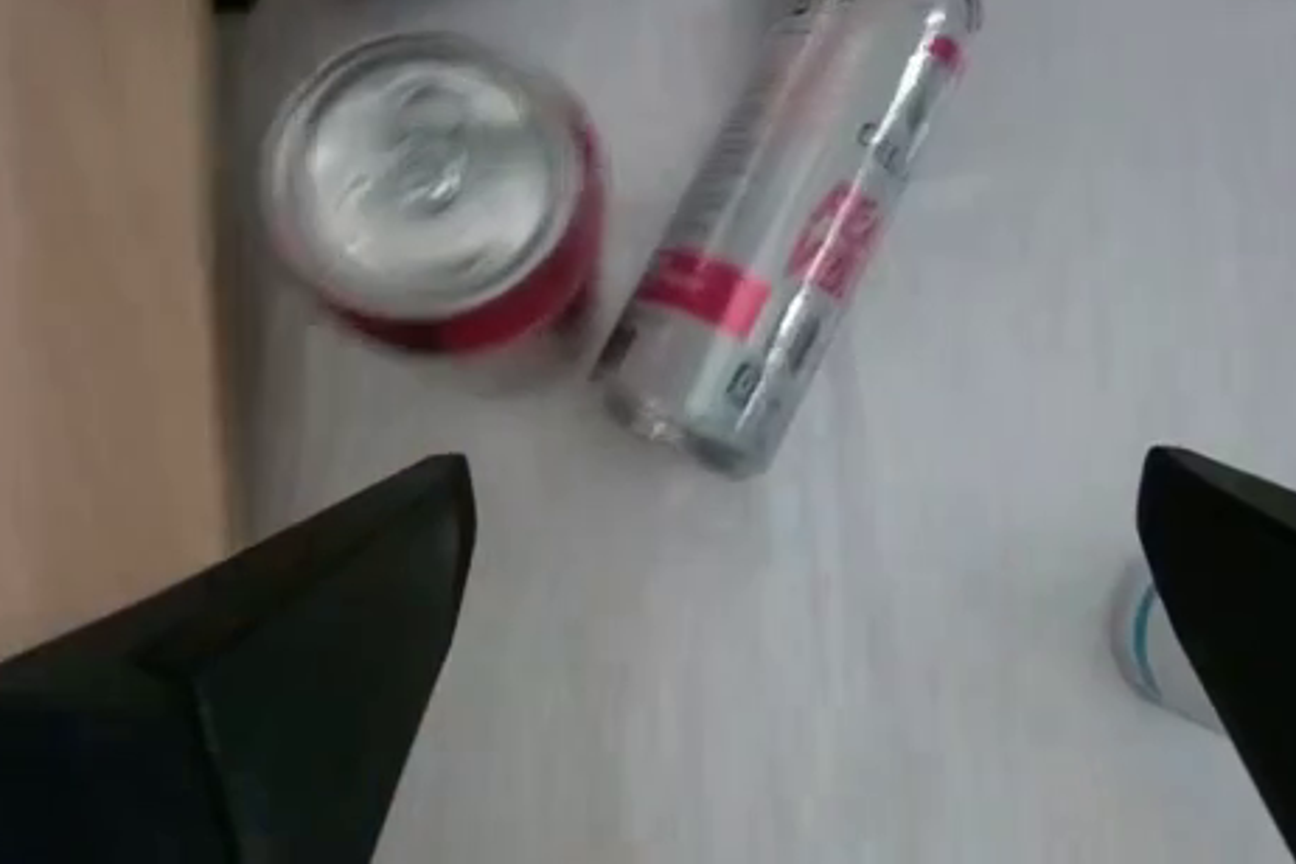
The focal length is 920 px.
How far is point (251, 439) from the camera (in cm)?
27.1
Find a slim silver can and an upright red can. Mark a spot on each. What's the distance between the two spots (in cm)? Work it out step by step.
Slim silver can: at (789, 208), depth ~ 24.1 cm
Upright red can: at (430, 189), depth ~ 16.6 cm
Difference across the image ~ 7.2 cm
Depth difference = 24.1 - 16.6 = 7.5 cm
Distance = sqrt(difference across the image**2 + depth difference**2) = sqrt(7.2**2 + 7.5**2) = 10.4 cm
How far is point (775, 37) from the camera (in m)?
0.266
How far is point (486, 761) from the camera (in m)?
0.270
